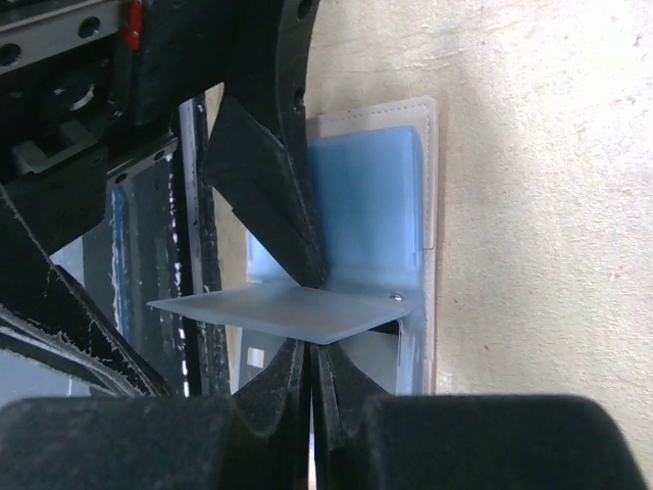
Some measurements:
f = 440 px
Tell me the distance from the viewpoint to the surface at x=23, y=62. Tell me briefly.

The z-distance from the camera to the surface at x=23, y=62 is 98 mm.

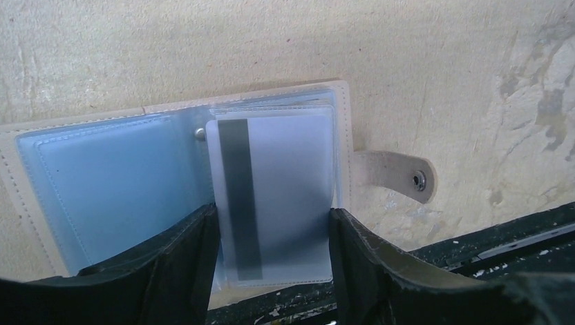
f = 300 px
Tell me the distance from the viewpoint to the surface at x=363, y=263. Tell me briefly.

The z-distance from the camera to the surface at x=363, y=263 is 83 mm.

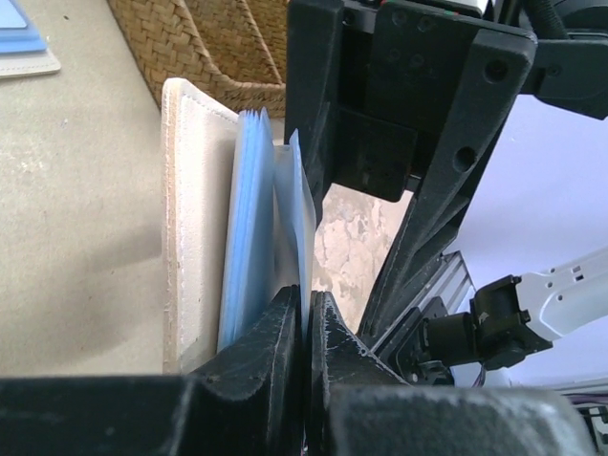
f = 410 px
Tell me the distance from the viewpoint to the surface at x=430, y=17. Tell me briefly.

The z-distance from the camera to the surface at x=430, y=17 is 151 mm.

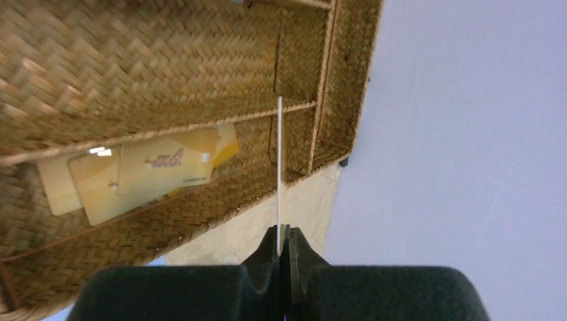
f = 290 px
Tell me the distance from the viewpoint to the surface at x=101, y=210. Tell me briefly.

The z-distance from the camera to the surface at x=101, y=210 is 209 mm.

